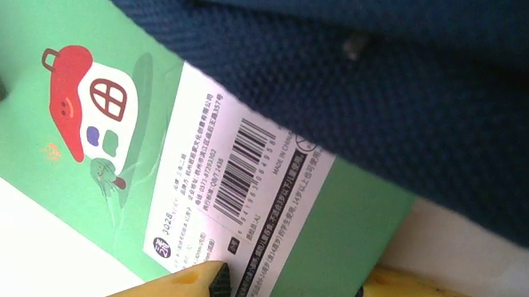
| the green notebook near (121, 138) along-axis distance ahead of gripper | 1.9 centimetres |
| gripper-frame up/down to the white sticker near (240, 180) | 3.0 centimetres up |
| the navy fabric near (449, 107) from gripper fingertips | 6.2 centimetres |
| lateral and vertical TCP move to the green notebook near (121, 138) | 4.6 centimetres to the left, then 3.3 centimetres up |
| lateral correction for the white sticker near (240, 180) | Left |
